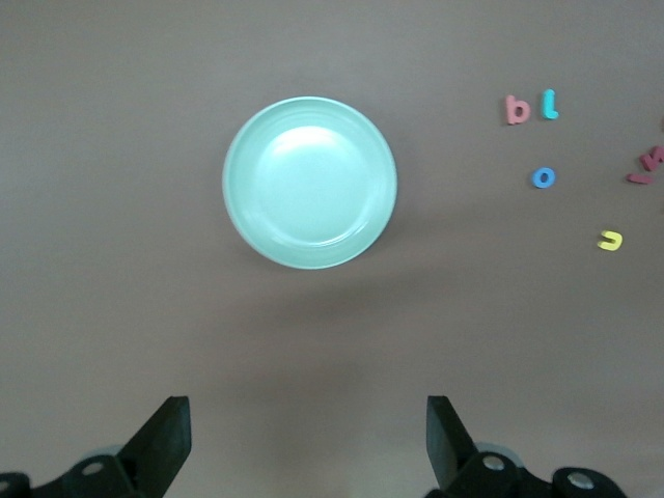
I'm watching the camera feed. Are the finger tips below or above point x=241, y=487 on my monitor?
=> Above.
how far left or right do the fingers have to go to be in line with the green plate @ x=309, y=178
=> 0.021 meters to the left.
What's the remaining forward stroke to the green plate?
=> 0.330 meters.
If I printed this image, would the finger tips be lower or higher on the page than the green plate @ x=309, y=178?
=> Lower.
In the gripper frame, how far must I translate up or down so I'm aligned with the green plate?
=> 0.123 meters up.
